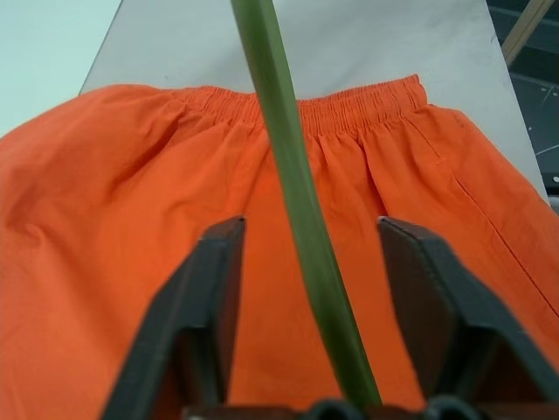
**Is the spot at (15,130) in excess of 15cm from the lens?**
Yes.

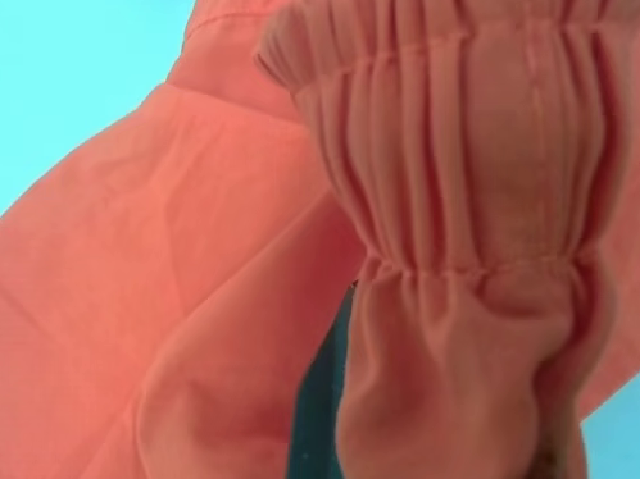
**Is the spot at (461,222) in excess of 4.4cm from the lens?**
Yes.

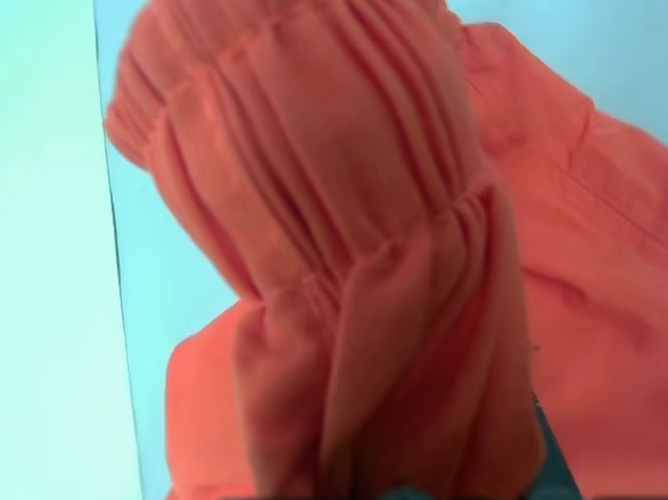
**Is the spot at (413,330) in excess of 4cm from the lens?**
Yes.

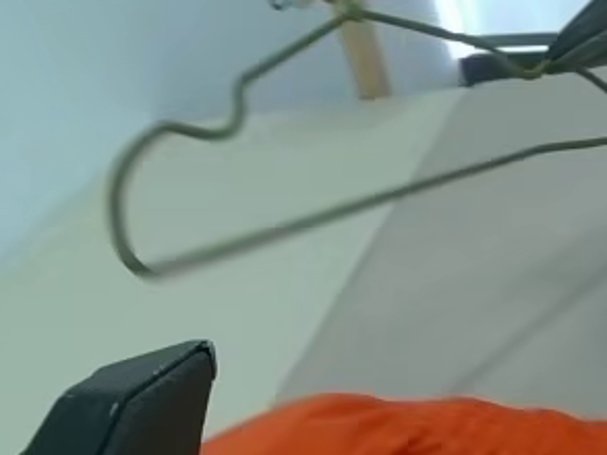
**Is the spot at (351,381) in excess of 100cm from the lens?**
No.

